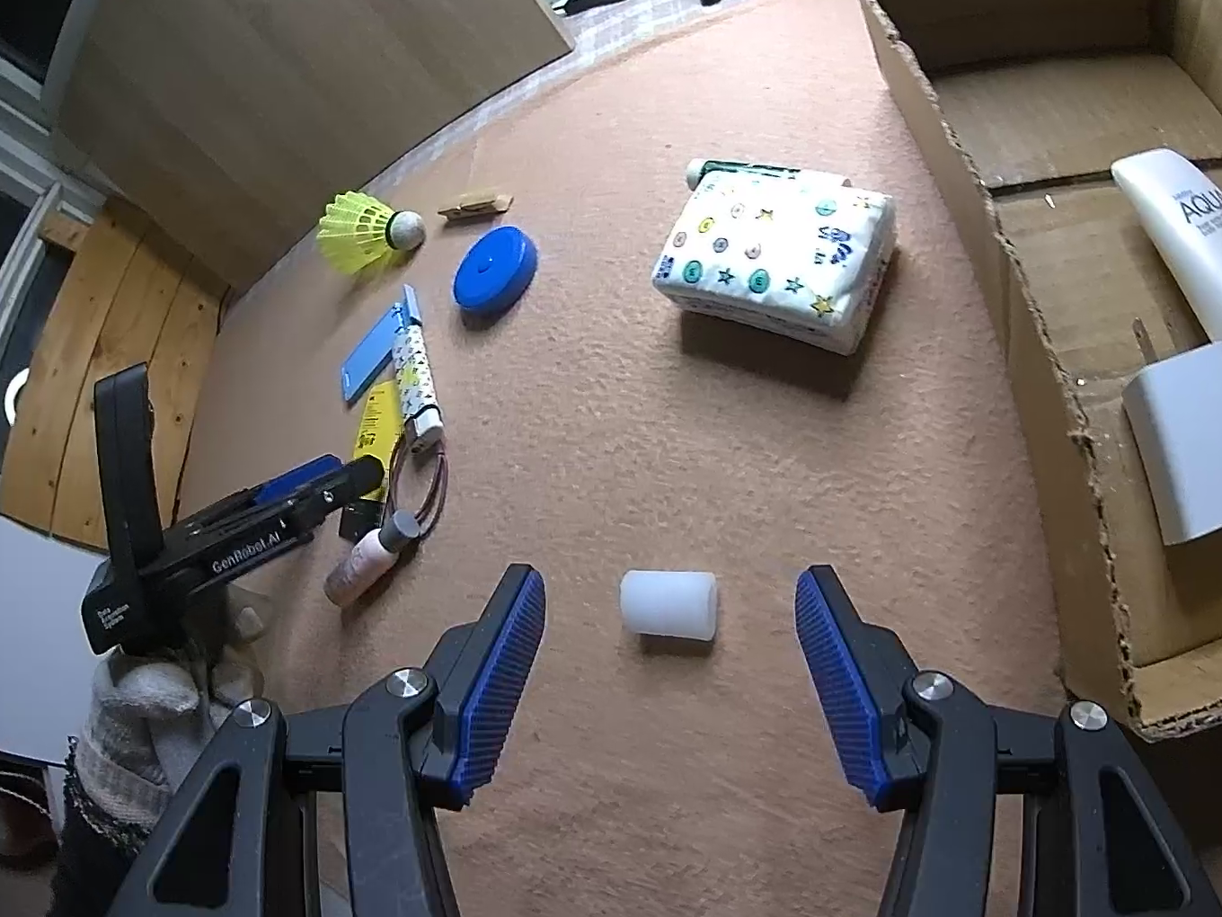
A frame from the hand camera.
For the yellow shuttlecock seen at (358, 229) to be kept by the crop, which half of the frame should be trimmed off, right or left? right
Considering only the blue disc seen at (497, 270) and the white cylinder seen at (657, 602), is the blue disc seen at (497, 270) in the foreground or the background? the background
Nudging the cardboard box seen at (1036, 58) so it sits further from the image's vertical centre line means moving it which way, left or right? right
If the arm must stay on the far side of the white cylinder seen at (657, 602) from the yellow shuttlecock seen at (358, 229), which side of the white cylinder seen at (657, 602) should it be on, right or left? right
